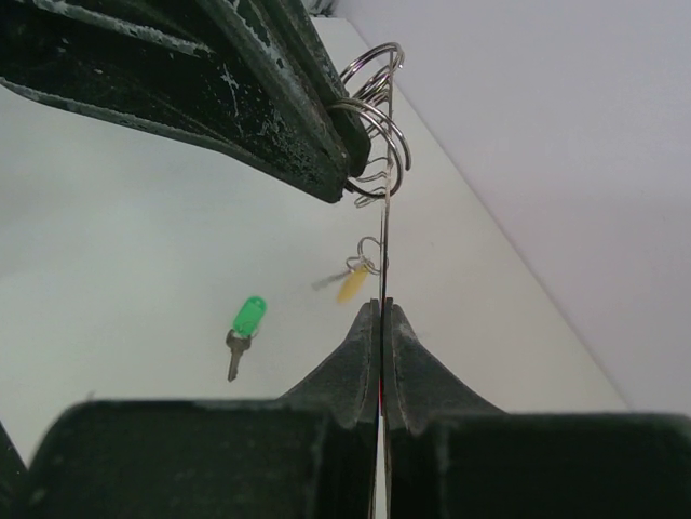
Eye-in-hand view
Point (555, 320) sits 76.4 centimetres from the camera.
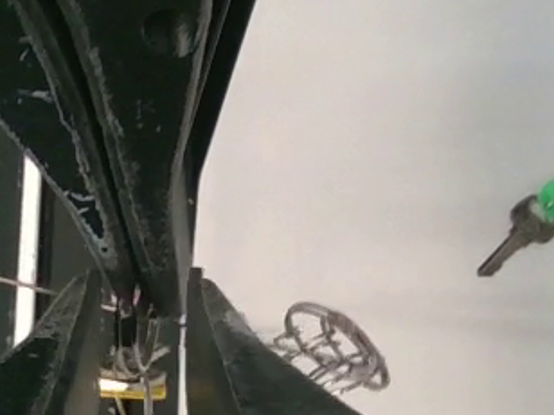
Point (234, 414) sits 8.3 centimetres from the camera.
